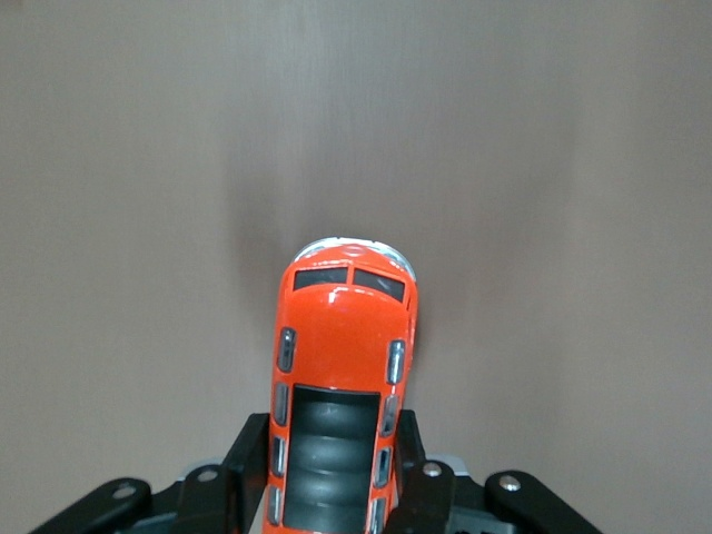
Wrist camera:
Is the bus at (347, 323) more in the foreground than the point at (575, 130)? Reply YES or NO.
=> YES
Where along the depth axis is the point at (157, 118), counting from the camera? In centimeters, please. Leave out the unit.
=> 17.1
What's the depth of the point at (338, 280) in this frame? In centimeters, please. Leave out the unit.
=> 13.2
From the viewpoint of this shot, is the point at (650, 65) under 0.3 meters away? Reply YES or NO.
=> YES
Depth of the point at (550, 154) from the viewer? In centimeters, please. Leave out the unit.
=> 17.2
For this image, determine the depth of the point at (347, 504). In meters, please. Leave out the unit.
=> 0.135
